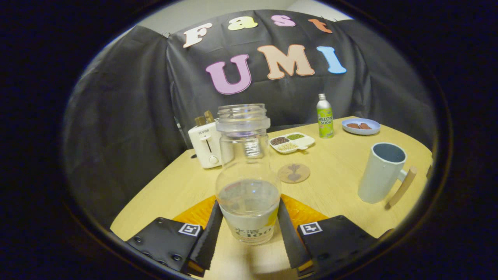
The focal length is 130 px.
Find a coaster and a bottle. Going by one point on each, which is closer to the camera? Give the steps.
Coaster: pixel (293, 172), depth ~ 30.4 cm
Bottle: pixel (248, 175), depth ~ 9.5 cm
Comparison: 9.5 < 30.4
Closer: bottle
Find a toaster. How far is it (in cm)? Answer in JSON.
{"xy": [206, 148], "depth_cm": 40.3}
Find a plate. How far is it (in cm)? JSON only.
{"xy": [360, 126], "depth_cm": 41.4}
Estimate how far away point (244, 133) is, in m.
0.085
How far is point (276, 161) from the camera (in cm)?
38.2
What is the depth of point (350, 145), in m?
0.340
